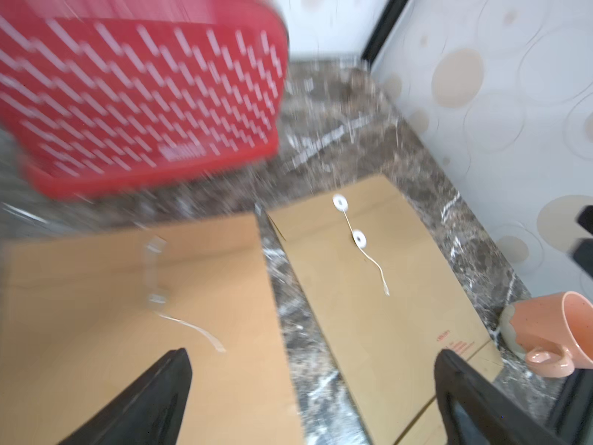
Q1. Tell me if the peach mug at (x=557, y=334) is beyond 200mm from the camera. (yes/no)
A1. Yes.

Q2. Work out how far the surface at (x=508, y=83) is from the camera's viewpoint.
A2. Approximately 433mm.

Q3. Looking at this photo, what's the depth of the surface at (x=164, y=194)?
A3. Approximately 323mm.

